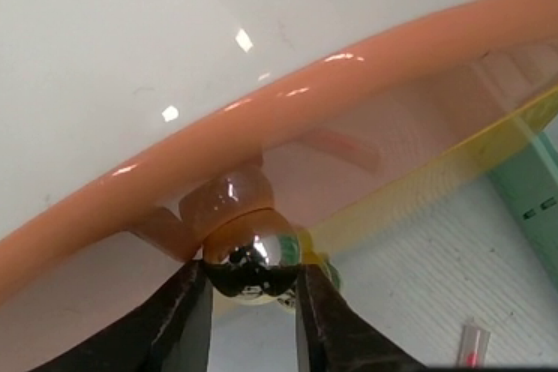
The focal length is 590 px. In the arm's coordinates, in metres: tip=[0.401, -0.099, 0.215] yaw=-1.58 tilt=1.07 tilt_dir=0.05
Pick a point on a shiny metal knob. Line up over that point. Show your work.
Shiny metal knob: at (251, 255)
Spot straight below the gripper: (254, 276)
Offset right in the picture ≈ 0.000 m
Offset up in the picture ≈ 0.005 m
Picture right, in the arm's axes = (cos(yaw), sin(yaw)) = (cos(-1.58), sin(-1.58)) = (-0.009, -1.000)
Picture up, in the arm's axes = (-sin(yaw), cos(yaw)) = (1.000, -0.009)
Move = offset right × picture right + offset up × picture up = 0.000 × (-0.009, -1.000) + 0.005 × (1.000, -0.009) = (0.005, 0.000) m
Target = tip + move = (0.401, -0.099) + (0.005, 0.000) = (0.406, -0.099) m
Distance to move = √(0.005² + 0.000²) = 0.005 m
Already lined up (within 0.02 m)? 0.005 < 0.02, so yes
